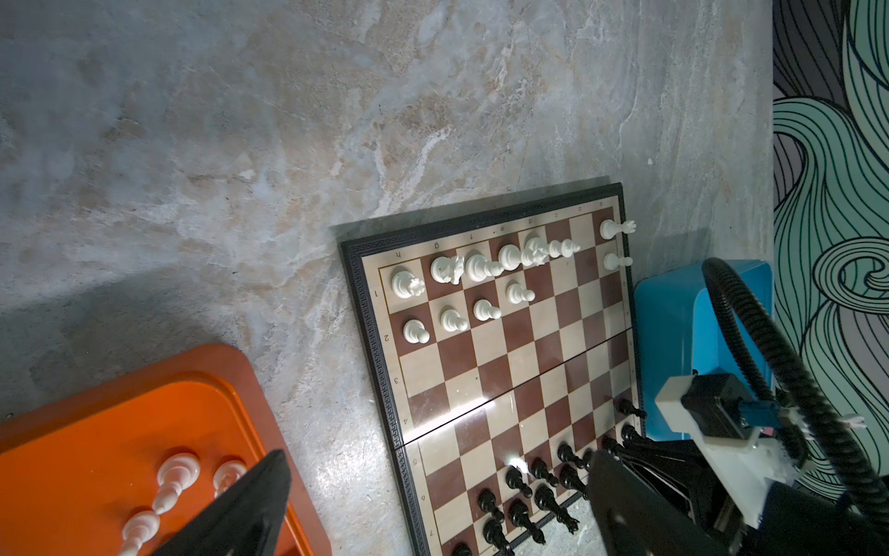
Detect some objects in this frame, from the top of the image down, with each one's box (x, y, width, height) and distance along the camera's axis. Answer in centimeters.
1. chess board: [341, 184, 301, 372], 25.8 cm
2. white chess piece: [600, 219, 37, 21], 30.7 cm
3. white chess piece: [603, 253, 30, 18], 31.5 cm
4. white chess piece: [465, 254, 39, 28], 23.9 cm
5. white chess piece: [430, 255, 34, 29], 22.5 cm
6. blue plastic bin: [634, 260, 139, 181], 32.3 cm
7. white chess piece: [391, 271, 35, 28], 21.4 cm
8. white chess piece: [506, 283, 30, 21], 26.1 cm
9. white chess piece: [473, 299, 29, 22], 24.7 cm
10. white chess piece: [440, 309, 30, 23], 23.4 cm
11. white chess piece: [402, 319, 28, 25], 22.1 cm
12. white chess piece: [152, 453, 48, 62], 17.6 cm
13. black chess piece: [529, 458, 29, 29], 28.9 cm
14. black chess piece: [559, 465, 30, 35], 30.4 cm
15. black chess piece: [505, 466, 27, 33], 27.6 cm
16. black chess piece: [534, 485, 45, 49], 29.1 cm
17. black chess piece: [477, 488, 28, 35], 26.6 cm
18. black chess piece: [508, 500, 37, 44], 27.9 cm
19. white chess piece: [118, 510, 42, 46], 17.4 cm
20. black chess piece: [482, 519, 32, 37], 26.8 cm

